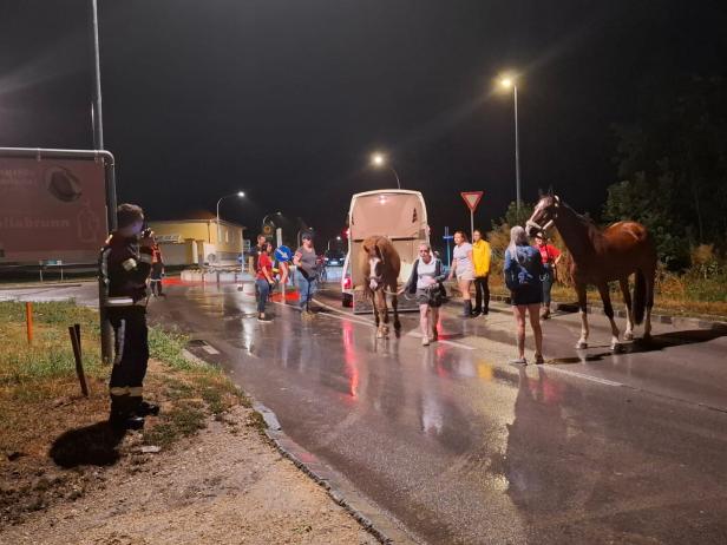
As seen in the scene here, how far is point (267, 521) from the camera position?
3975 mm

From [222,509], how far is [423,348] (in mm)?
6971

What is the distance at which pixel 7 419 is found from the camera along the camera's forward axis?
19.3 ft

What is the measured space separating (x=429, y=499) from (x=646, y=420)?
286cm

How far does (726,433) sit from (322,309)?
12875 mm

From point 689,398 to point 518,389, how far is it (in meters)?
1.81

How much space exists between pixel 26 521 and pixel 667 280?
642 inches

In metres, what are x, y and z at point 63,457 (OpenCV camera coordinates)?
(-2.32, 1.42, 5.10)

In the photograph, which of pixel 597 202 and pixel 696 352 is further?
pixel 597 202

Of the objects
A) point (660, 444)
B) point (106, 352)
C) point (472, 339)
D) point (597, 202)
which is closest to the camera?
point (660, 444)

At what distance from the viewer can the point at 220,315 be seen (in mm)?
17109

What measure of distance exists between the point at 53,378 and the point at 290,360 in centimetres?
364

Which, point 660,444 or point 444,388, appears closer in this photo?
point 660,444

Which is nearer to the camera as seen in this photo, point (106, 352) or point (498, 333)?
point (106, 352)

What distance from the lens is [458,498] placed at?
180 inches

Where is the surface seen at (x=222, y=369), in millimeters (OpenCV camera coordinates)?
(-1948, 1345, 9133)

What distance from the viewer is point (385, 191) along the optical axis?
17.1 meters

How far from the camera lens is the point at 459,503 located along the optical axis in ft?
14.7

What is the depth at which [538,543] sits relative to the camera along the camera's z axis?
3865mm

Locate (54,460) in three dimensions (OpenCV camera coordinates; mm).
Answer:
(-2352, 1435, 5039)

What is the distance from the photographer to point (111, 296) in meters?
5.86

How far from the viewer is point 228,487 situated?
460 cm

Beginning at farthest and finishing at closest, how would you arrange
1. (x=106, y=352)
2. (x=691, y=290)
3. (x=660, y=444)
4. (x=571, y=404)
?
1. (x=691, y=290)
2. (x=106, y=352)
3. (x=571, y=404)
4. (x=660, y=444)
